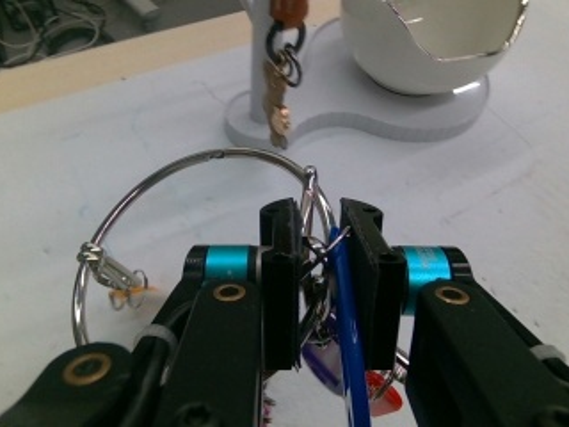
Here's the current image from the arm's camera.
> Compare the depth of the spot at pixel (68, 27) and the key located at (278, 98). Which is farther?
spot at pixel (68, 27)
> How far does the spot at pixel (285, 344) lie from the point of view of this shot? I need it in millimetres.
80
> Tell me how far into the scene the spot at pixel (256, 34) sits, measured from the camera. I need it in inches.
9.4
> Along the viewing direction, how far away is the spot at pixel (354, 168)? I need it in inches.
11.7
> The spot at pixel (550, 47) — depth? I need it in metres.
0.419
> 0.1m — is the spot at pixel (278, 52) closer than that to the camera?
No
